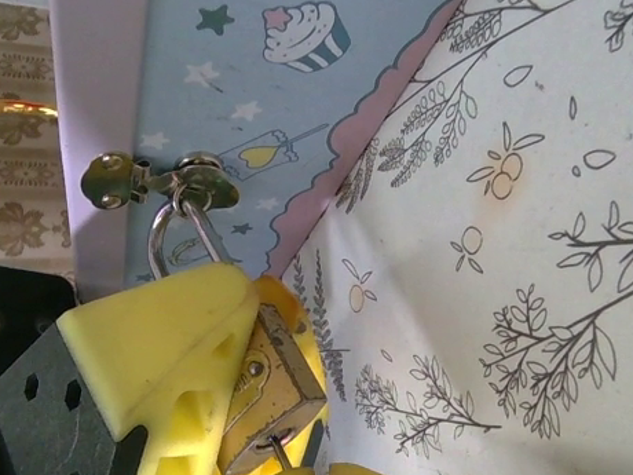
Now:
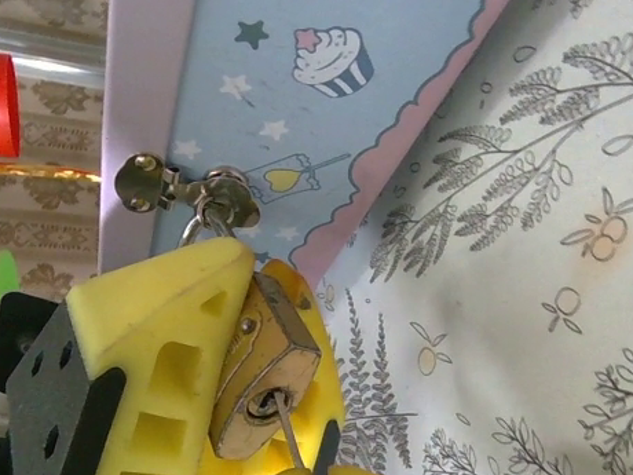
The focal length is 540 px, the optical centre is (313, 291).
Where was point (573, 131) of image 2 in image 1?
[478, 60]
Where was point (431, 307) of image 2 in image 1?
[359, 244]
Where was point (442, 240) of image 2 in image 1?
[367, 175]
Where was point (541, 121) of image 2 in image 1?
[451, 49]
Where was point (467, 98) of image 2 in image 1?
hidden
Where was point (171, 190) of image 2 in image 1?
moved
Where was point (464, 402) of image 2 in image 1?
[387, 339]
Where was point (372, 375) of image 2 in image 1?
[312, 311]
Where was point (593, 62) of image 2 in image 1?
out of view
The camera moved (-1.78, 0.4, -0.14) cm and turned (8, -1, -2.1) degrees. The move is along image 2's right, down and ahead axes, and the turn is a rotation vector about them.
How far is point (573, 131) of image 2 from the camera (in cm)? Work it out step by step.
In image 1: (478, 60)
Lens distortion: small
Without the rotation = (478, 60) rotated by (-8, 1, 2.1) degrees = (487, 150)
Parallax in x = 487 - 573 = -86 px
Pixels from centre = 487 - 313 = 174 px
Depth = (focal length * move right - pixels from centre * move ahead) / parallax = (540 * (-1.78) - 174 * (-0.14)) / (-86) = (-961.2 - (-24.36)) / (-86) = -936.84 / (-86) = 10.9 cm
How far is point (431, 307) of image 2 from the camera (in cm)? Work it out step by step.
In image 1: (359, 244)
Lens distortion: small
Without the rotation = (359, 244) rotated by (-8, 1, 2.1) degrees = (369, 321)
Parallax in x = 369 - 431 = -62 px
Pixels from centre = 369 - 313 = 56 px
Depth = (focal length * move right - pixels from centre * move ahead) / parallax = (540 * (-1.78) - 56 * (-0.14)) / (-62) = (-961.2 - (-7.84)) / (-62) = -953.36 / (-62) = 15.4 cm
